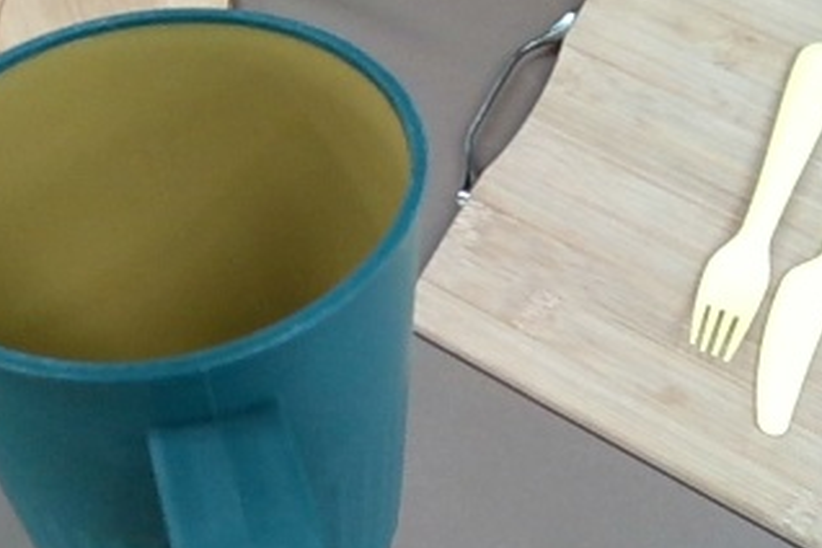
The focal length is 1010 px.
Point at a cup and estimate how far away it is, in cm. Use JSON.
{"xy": [143, 228], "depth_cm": 18.9}
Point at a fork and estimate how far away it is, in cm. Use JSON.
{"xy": [735, 280], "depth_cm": 43.0}
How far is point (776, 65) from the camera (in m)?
0.460
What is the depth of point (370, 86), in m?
0.153
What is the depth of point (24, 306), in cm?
18.0
